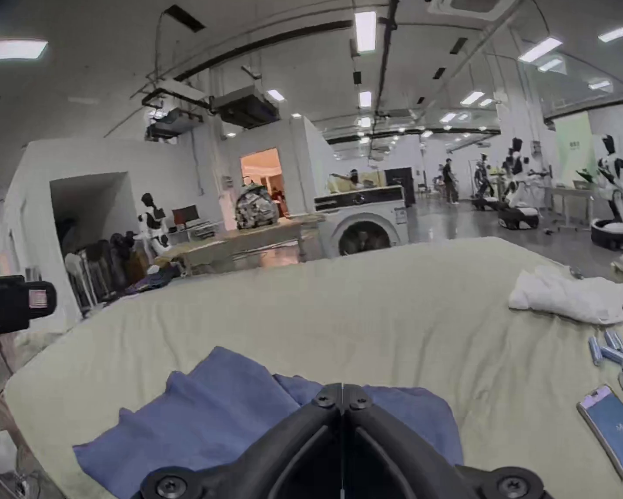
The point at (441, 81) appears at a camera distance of 6.34 meters.
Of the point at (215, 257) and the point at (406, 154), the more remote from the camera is the point at (406, 154).
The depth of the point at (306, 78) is 6.83 meters.
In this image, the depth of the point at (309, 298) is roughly 0.72 meters.
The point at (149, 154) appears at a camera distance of 4.91 meters.
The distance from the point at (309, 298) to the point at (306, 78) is 8.33 meters.
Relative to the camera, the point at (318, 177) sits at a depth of 6.93 meters.
